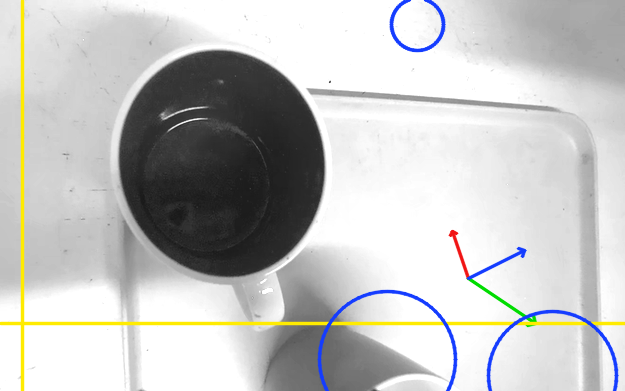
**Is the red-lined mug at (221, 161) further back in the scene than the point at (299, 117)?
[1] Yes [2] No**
1

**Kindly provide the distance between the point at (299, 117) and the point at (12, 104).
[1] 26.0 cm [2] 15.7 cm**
2

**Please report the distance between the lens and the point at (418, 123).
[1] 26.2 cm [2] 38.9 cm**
1

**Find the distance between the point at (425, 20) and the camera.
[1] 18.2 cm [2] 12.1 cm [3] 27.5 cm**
3

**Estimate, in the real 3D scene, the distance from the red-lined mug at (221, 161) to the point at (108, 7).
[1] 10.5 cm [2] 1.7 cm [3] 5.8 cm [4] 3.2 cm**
1

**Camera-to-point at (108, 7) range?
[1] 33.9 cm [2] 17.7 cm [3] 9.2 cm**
2

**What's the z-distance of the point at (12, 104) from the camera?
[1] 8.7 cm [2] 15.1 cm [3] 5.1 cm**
2

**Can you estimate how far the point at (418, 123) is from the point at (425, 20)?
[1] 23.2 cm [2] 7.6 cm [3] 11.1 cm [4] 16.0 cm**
2

